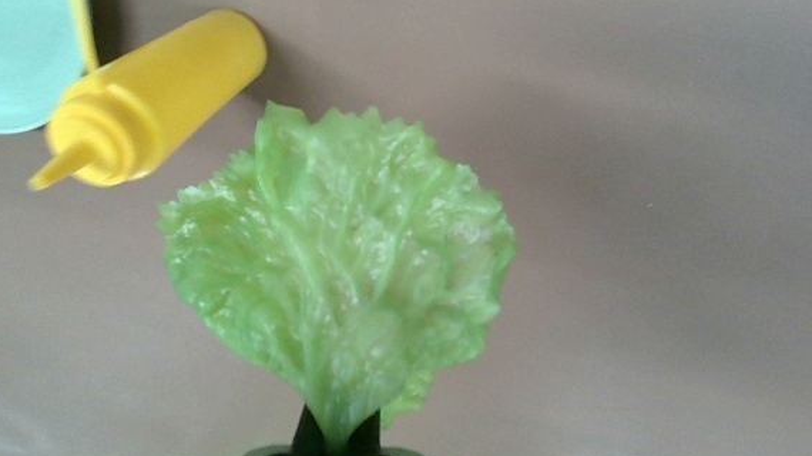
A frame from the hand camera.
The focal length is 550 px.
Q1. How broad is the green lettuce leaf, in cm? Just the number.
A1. 8.1

